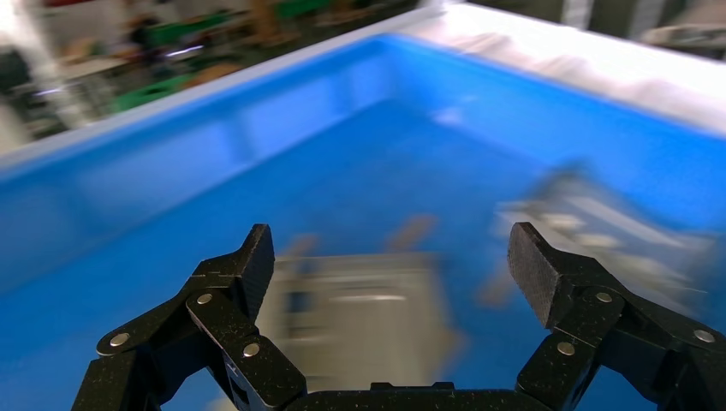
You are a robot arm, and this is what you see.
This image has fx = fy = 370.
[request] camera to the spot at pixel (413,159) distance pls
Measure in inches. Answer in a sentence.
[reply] Looking through the camera, the spot at pixel (413,159) is about 13.5 inches away.
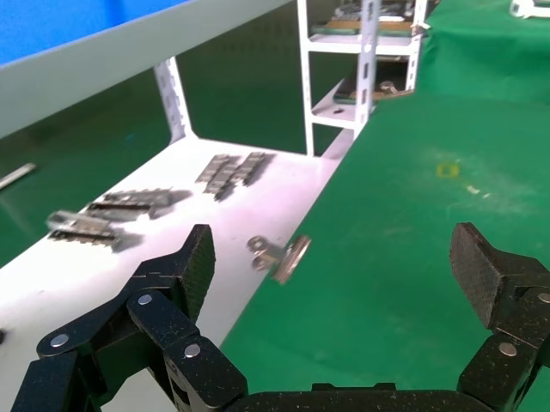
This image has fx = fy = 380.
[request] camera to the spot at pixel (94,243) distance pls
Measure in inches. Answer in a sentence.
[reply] Looking through the camera, the spot at pixel (94,243) is about 24.5 inches away.
